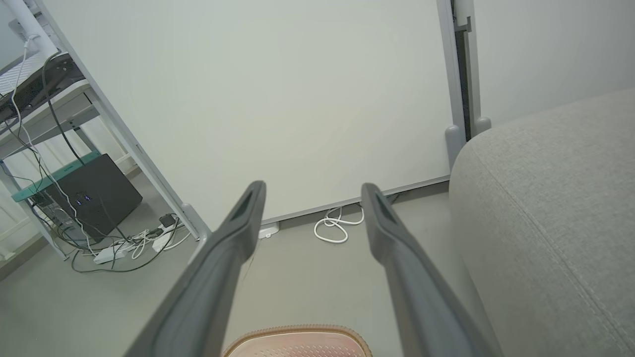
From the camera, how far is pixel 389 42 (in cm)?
58.6

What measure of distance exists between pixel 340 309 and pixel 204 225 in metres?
0.65

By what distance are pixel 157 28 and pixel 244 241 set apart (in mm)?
783

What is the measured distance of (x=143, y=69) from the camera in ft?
2.22

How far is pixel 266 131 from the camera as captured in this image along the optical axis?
743 mm

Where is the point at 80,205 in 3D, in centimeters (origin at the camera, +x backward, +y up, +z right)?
(-154.9, -17.8, -155.5)

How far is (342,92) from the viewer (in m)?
0.66

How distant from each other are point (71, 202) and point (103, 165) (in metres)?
0.39

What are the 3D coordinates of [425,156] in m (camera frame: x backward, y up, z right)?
(-0.734, 0.066, 0.339)

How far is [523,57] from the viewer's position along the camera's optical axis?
566 millimetres

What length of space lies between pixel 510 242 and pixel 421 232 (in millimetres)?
469

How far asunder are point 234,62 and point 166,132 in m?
0.34

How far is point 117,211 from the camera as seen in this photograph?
1831 millimetres

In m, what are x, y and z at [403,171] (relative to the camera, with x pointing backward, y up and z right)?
(-0.769, 0.020, 0.281)

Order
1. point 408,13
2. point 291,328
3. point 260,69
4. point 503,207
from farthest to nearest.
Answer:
point 260,69 > point 408,13 > point 291,328 > point 503,207

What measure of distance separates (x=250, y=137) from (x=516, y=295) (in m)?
0.71

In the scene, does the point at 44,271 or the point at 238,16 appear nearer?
the point at 238,16

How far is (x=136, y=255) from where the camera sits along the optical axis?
1.26 meters

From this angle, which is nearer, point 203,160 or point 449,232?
point 449,232

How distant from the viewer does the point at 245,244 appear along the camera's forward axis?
0.271 feet

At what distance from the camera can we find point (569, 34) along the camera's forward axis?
20.69 inches

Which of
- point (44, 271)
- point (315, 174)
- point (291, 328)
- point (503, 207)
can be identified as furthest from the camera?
point (44, 271)

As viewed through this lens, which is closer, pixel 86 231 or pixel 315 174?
pixel 315 174
